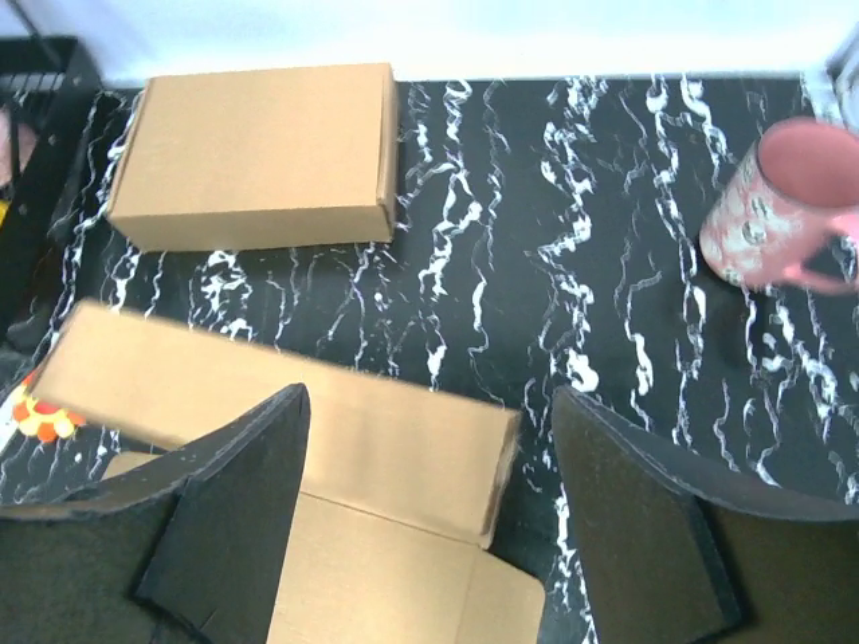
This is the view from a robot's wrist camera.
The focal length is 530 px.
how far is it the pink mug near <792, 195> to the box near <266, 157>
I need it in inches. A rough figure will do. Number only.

17

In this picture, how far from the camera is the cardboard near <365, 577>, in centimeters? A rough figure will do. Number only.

40

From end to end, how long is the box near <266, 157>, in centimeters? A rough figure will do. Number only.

27

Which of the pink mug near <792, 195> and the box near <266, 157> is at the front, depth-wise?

pink mug

